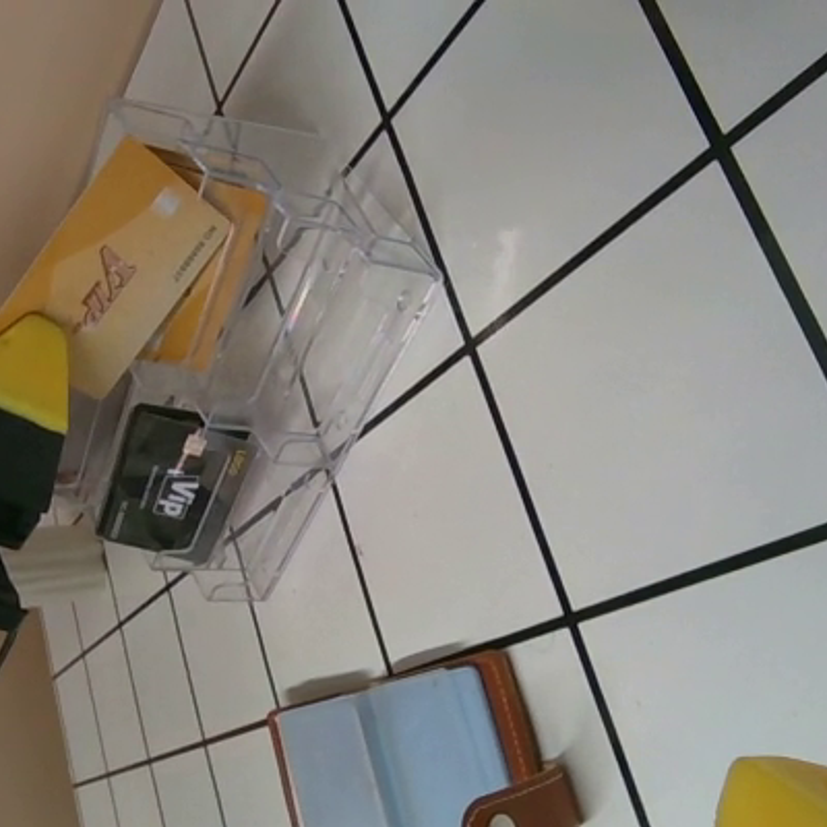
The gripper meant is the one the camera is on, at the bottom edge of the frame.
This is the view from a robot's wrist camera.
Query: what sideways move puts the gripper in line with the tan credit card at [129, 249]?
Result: Roughly 63 mm left for the tan credit card at [129, 249].
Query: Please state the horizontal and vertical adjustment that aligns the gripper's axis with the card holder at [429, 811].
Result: The in-plane displacement from the gripper axis to the card holder at [429, 811] amounts to 48 mm right and 171 mm down.
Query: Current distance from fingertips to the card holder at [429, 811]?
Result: Roughly 238 mm.
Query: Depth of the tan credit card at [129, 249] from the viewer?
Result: It's about 293 mm away.
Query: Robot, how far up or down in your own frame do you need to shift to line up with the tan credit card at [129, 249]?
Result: Nudge it 24 mm up.
